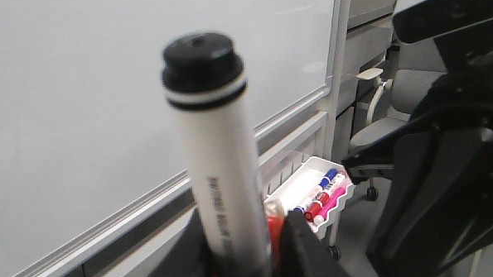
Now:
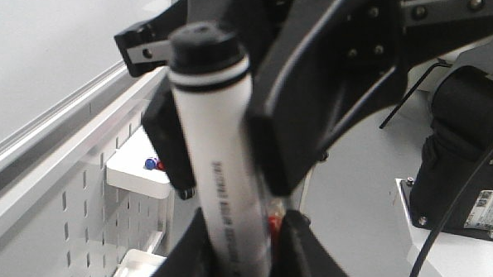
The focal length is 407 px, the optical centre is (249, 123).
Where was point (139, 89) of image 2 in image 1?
[291, 141]
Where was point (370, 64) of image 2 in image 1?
moved
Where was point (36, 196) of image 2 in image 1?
hidden
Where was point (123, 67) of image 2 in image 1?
[280, 118]
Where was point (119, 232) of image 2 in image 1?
out of view
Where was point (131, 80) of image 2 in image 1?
[283, 133]
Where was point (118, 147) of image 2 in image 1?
[269, 193]
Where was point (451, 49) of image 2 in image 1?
moved
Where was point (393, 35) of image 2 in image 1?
moved
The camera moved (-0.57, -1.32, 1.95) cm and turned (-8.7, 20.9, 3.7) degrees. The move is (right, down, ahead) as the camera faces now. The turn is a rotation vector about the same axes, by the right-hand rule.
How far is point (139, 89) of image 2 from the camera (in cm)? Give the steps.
In image 1: (291, 141)
Lens distortion: small
With the camera's turn undone = (291, 141) rotated by (8.7, -20.9, -3.7) degrees = (139, 80)
Parallax in y = 80 − 89 = -9 px, too small to triangulate
Estimated depth ≈ 55.6 cm
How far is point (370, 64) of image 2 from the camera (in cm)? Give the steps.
In image 1: it moved, so can't triangulate
Estimated depth ≈ 13.0 cm
